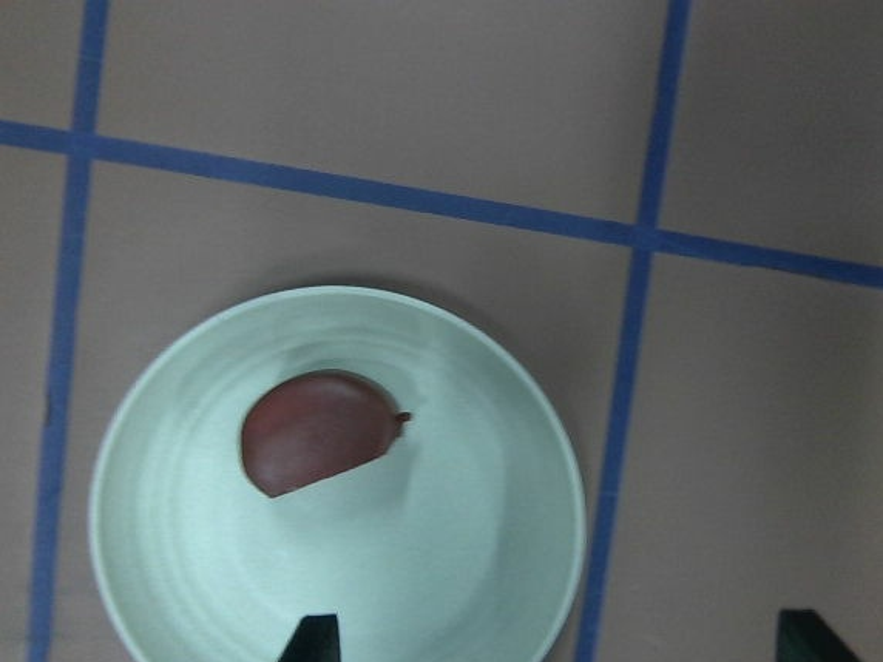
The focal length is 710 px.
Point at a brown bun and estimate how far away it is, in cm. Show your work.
Pixel: (317, 434)
Endpoints: (241, 454), (389, 397)
Size in pixels = sqrt((389 - 241)^2 + (454 - 397)^2) = 159 px
True size ≈ 6.3 cm
Depth = focal length * true size / size in pixels = 710 * 6.3 / 159 = 28.1 cm
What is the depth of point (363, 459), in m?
0.29
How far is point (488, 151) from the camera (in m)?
0.31
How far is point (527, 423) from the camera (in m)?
0.31
